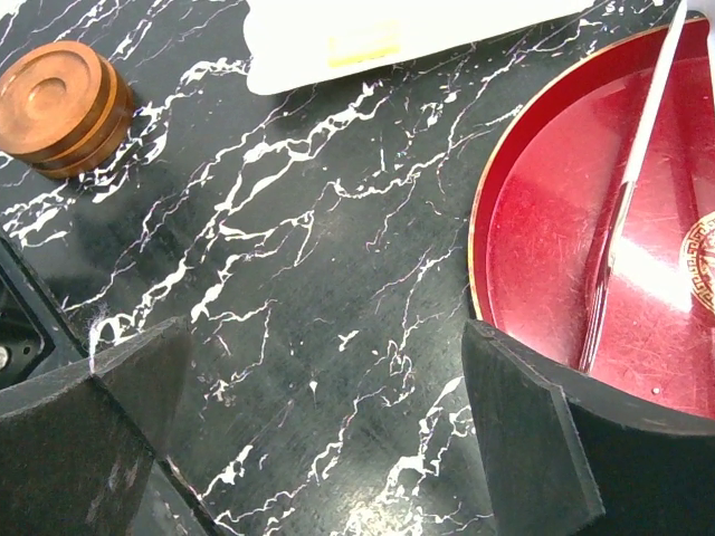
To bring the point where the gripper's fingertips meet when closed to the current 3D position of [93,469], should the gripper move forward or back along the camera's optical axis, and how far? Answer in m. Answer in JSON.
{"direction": "back", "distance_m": 0.058}

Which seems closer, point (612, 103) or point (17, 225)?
point (612, 103)

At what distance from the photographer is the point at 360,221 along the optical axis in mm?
326

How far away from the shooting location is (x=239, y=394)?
0.304 metres

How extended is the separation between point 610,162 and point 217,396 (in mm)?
287

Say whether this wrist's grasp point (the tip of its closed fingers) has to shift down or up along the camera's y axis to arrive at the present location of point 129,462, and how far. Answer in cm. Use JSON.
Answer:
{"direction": "down", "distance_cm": 2.4}

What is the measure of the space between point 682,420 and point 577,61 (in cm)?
32.6

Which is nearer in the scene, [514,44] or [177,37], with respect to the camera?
[514,44]

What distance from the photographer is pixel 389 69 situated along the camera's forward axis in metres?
0.363

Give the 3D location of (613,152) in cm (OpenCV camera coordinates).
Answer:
(16.0, -7.2, 30.4)

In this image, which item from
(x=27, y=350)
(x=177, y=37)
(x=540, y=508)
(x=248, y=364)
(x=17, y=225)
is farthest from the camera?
(x=177, y=37)

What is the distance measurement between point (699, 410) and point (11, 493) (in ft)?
0.954

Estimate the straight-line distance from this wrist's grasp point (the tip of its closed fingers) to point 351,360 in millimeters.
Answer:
153

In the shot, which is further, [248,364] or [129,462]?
[248,364]

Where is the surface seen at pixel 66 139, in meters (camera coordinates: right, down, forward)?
(-0.224, -0.099, 0.366)

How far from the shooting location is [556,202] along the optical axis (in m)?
0.300

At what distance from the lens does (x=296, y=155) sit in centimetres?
35.5

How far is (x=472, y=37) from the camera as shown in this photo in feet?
1.091

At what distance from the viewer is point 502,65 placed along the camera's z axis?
344 mm

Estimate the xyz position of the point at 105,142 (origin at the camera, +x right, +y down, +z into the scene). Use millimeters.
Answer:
(-204, -102, 386)

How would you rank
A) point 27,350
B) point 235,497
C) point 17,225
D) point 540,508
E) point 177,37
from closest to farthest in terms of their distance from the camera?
point 540,508 → point 235,497 → point 27,350 → point 17,225 → point 177,37

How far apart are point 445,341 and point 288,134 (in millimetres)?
191

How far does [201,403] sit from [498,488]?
23.7cm

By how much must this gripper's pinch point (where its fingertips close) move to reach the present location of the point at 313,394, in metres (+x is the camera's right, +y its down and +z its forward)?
(-0.016, 0.058, 0.146)

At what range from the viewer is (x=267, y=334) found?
0.314 m

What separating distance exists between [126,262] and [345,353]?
0.182 metres

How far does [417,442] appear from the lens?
0.896 feet
